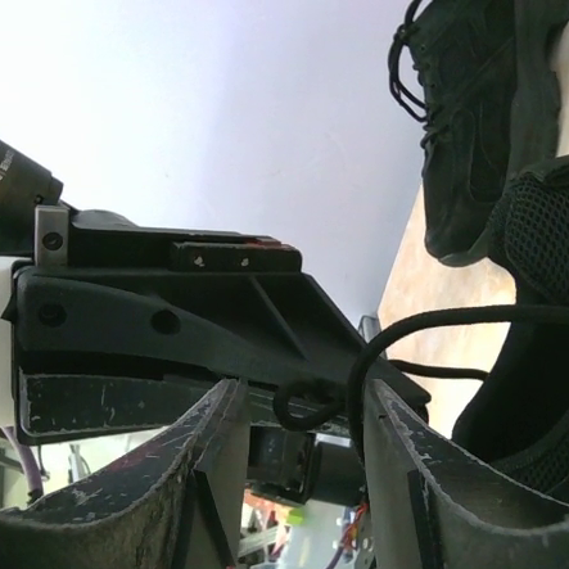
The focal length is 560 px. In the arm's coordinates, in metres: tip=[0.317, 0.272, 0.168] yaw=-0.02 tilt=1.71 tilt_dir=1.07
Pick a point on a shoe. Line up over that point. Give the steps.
Shoe: at (478, 41)
Going straight down, the gripper lands at: (302, 388)
Offset right in the picture ~ 0.139 m
Offset up in the picture ~ 0.289 m
Picture right, in the arm's axes = (cos(yaw), sin(yaw)) = (cos(-0.02), sin(-0.02)) = (1.000, -0.020)
Picture up, in the arm's axes = (-sin(yaw), cos(yaw)) = (0.020, 1.000)
Move = offset right * picture right + offset up * picture up = 0.139 * (1.000, -0.020) + 0.289 * (0.020, 1.000) = (0.145, 0.286) m
Target = tip + move = (0.317, 0.272) + (0.145, 0.286) = (0.462, 0.558) m
Distance to move = sqrt(0.145**2 + 0.286**2) = 0.321 m
Already lined up (within 0.02 m)? 0.321 >= 0.02, so no
